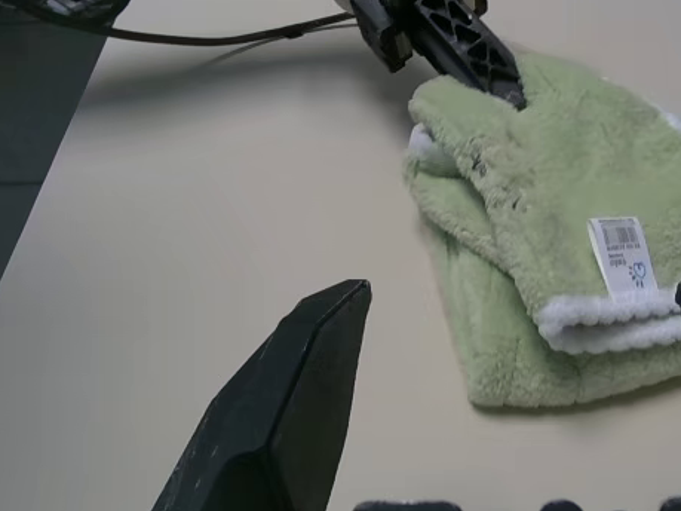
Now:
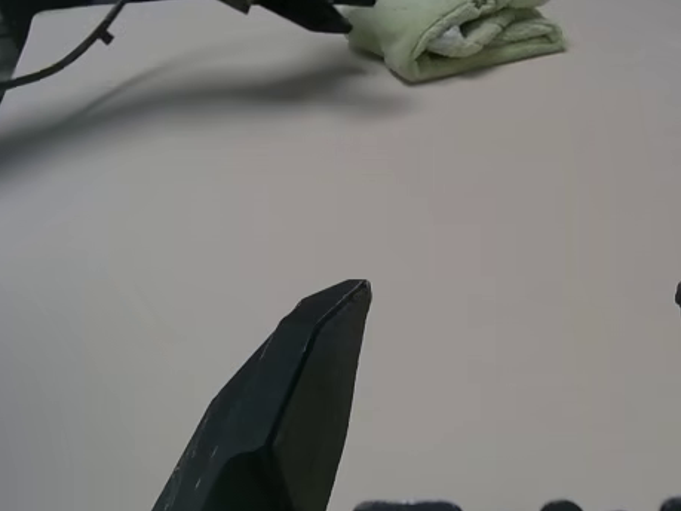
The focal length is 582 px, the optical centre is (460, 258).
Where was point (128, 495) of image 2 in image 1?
hidden
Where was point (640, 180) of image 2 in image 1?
out of view
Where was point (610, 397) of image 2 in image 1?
out of view
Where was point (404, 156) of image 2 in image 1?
hidden
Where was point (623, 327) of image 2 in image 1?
out of view
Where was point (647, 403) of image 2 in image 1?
out of view
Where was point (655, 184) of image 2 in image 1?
out of view
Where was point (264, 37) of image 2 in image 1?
out of view
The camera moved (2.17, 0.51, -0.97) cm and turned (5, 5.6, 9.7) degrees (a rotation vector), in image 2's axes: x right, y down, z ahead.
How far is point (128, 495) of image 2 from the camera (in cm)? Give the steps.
Match in image 1: hidden, so can't triangulate
Estimated depth ≈ 18.9 cm
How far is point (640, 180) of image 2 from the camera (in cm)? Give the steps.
Match in image 1: out of view, so can't triangulate
Estimated depth ≈ 35.1 cm
